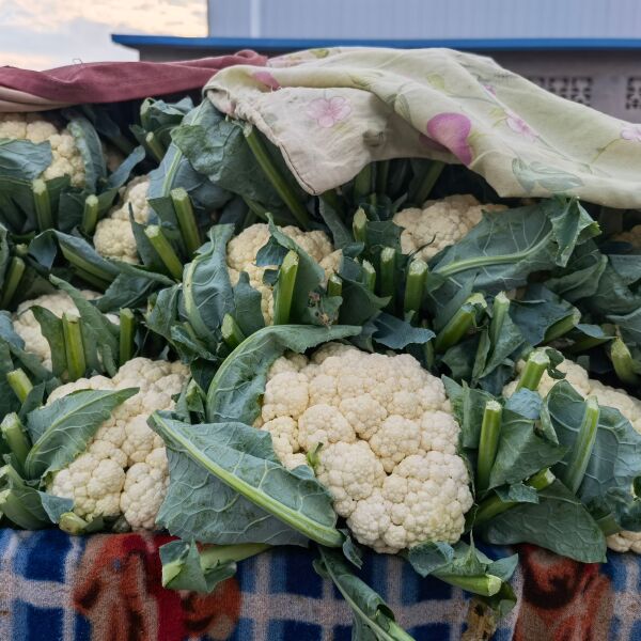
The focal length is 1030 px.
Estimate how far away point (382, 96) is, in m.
0.948
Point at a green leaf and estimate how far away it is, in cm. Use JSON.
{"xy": [244, 477], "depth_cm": 77.4}
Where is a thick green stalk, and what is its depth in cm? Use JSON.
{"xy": [277, 178], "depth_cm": 97.5}
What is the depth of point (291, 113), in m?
0.945
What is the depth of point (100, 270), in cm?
102.9
